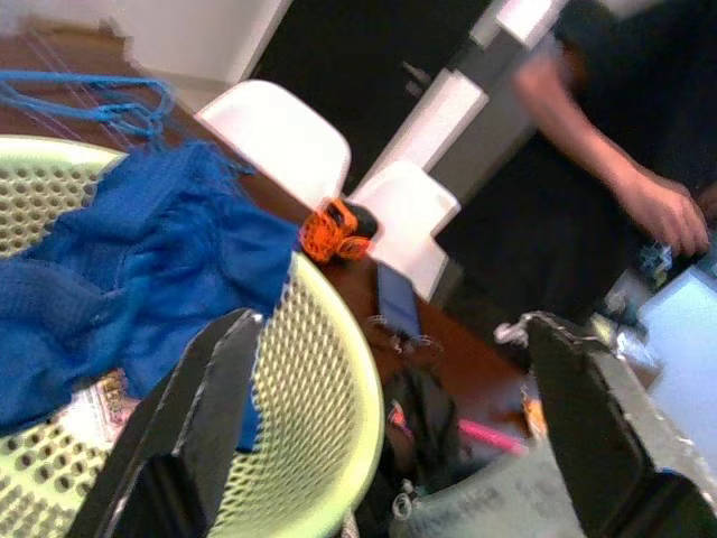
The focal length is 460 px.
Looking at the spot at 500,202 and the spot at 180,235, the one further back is the spot at 500,202.
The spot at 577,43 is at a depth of 76.8 centimetres.
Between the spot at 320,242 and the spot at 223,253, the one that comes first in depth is the spot at 223,253.
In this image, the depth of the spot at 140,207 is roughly 33.6 centimetres.
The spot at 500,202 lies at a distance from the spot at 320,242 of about 43.3 centimetres.
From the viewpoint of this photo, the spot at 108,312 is 32.6 centimetres away.
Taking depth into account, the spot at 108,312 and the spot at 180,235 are 8.0 centimetres apart.
